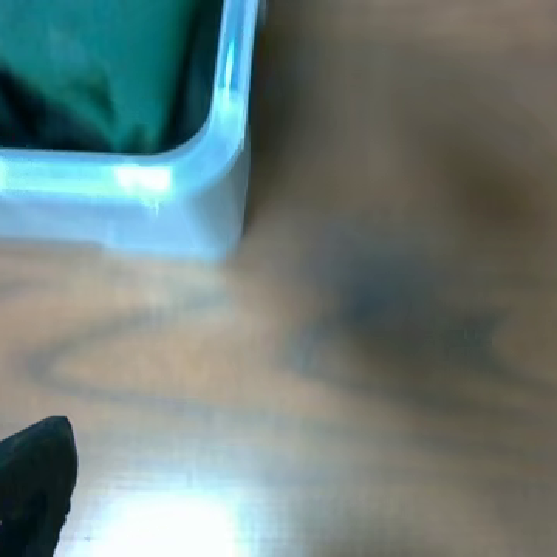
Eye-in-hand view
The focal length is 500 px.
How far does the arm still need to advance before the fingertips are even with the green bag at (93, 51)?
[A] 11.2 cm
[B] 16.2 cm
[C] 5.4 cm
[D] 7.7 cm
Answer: [A]
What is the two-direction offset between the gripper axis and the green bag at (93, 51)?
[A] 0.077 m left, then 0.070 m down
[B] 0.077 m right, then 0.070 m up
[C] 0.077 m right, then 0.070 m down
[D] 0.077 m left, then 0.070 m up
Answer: [D]
